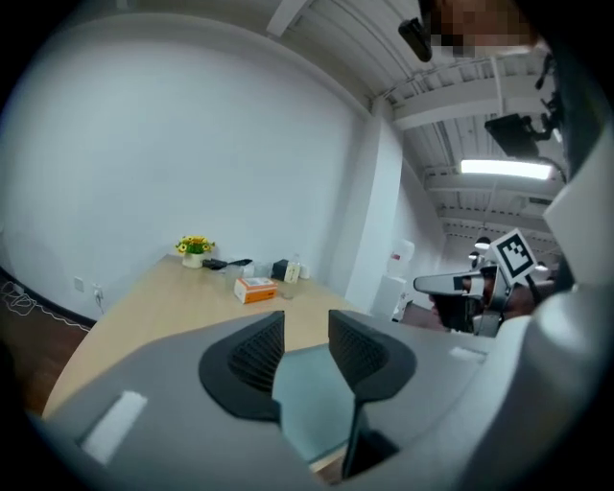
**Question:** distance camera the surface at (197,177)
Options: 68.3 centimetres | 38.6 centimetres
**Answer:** 68.3 centimetres

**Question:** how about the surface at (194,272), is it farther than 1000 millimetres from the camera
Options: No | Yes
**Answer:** No

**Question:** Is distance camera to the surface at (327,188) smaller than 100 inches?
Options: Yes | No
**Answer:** Yes

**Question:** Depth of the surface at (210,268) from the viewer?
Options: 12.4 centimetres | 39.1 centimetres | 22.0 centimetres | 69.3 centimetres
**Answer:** 69.3 centimetres

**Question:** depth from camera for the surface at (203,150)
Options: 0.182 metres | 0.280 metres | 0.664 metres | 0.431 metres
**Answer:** 0.664 metres

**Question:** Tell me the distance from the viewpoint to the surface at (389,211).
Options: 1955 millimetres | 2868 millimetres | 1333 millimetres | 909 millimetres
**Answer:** 1333 millimetres

